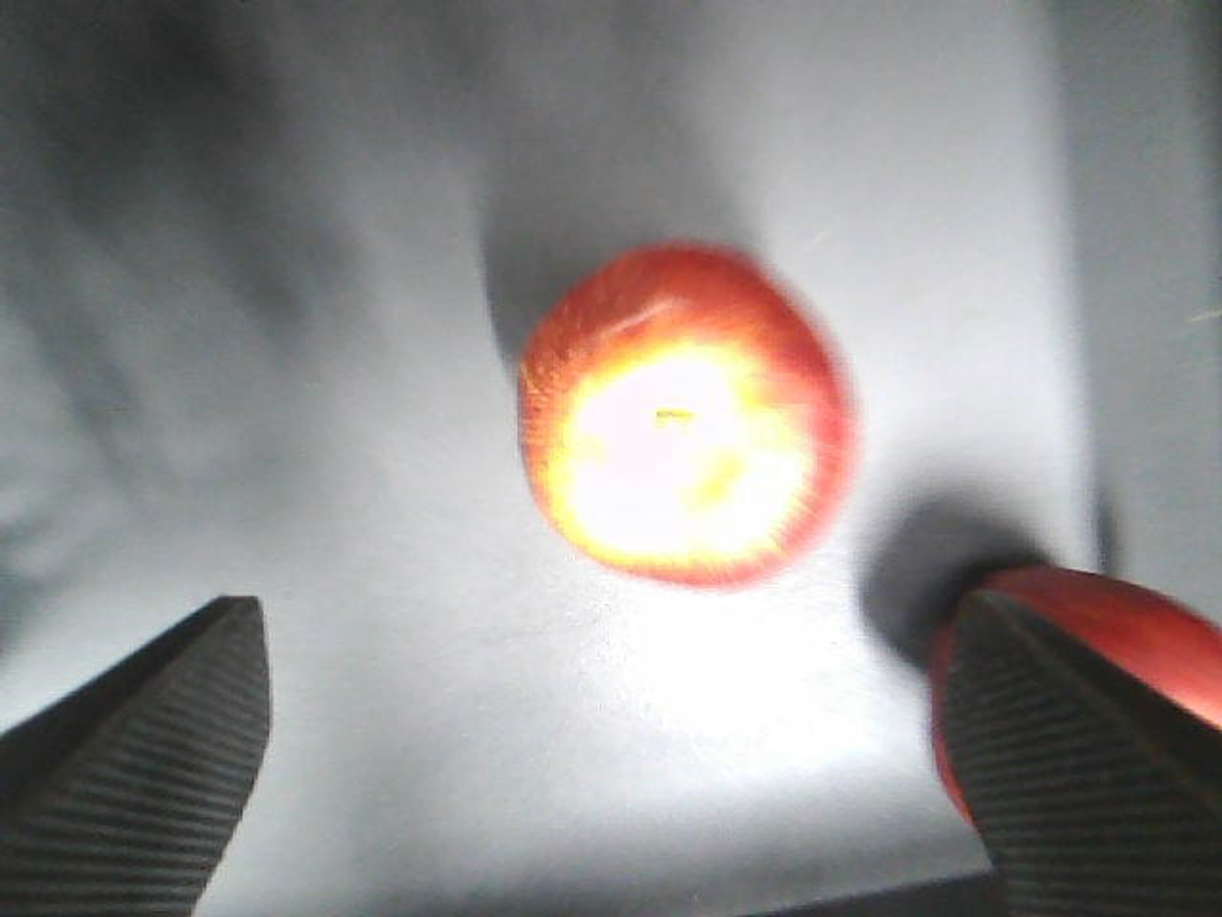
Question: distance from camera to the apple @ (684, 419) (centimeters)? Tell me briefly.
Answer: 17.6 cm.

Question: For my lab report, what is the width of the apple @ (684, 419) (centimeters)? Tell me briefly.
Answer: 6.4 cm wide.

